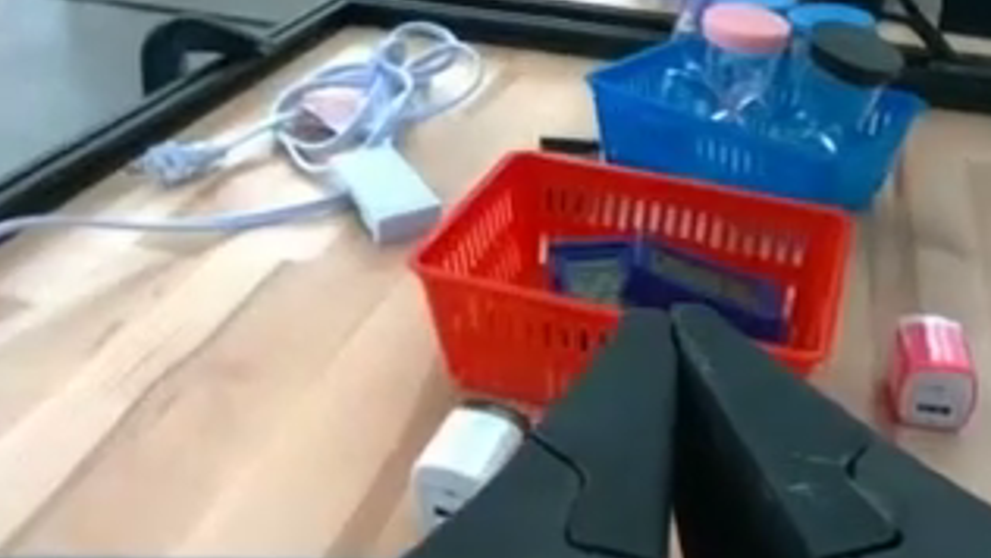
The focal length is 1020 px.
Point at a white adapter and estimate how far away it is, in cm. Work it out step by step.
Pixel: (481, 437)
Edges: (414, 502), (507, 409)
Size in pixels = √((507 - 414)² + (502 - 409)²) = 132 px
Real size ≈ 4.2 cm
Distance = focal length × real size / size in pixels = 1020 × 4.2 / 132 = 32.5 cm
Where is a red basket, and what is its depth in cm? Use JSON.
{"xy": [522, 333], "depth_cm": 36.6}
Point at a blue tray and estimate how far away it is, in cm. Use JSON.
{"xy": [663, 139], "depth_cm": 53.2}
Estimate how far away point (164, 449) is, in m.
0.356
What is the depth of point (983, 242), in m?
0.526
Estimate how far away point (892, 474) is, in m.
0.067
